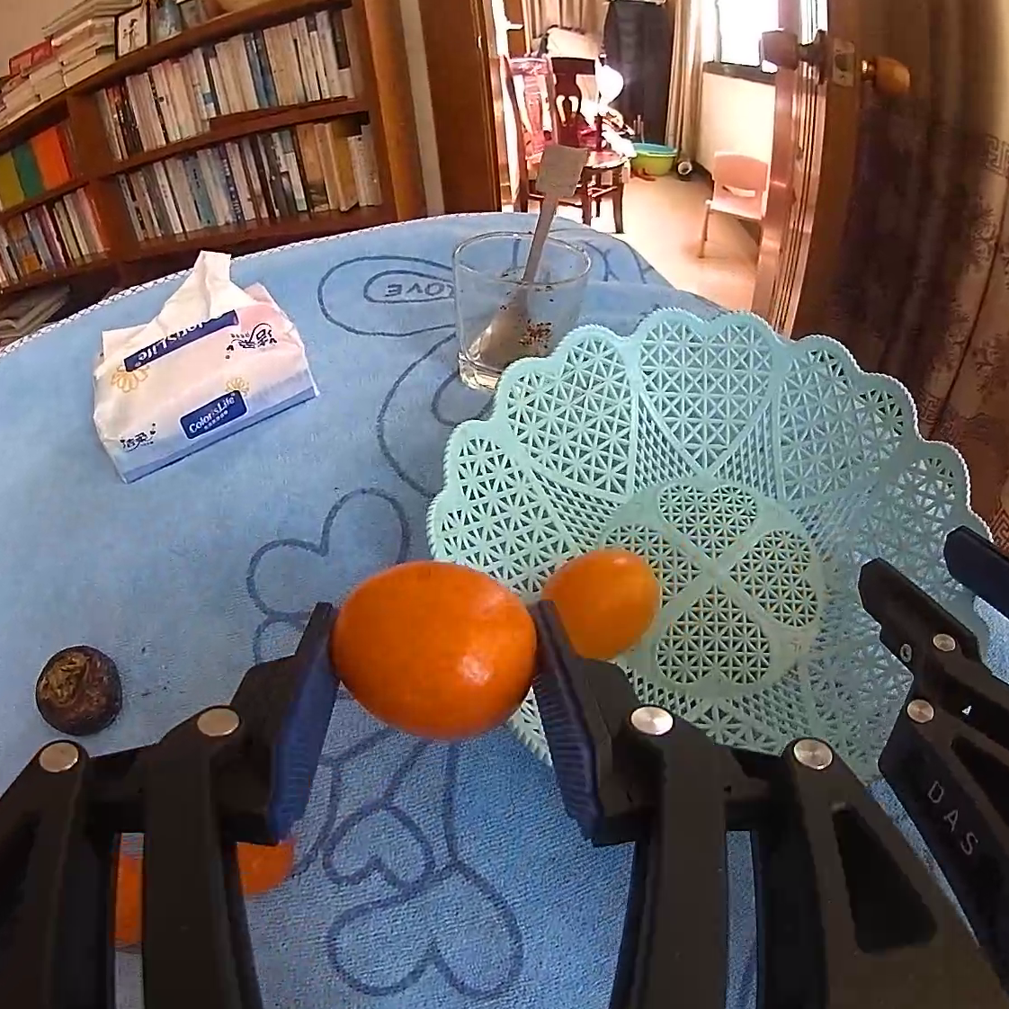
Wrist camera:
> Which one is physically more compact, the tissue pack near (x=187, y=378) or the smooth round orange near (x=432, y=646)?
the smooth round orange
> Taking the tissue pack near (x=187, y=378) as the reference, is the dark wrinkled round fruit near (x=77, y=691) farther or closer from the camera's point of view?
closer
> Taking the tissue pack near (x=187, y=378) as reference, does the smooth round orange near (x=432, y=646) lie to the right or left of it in the picture?
right
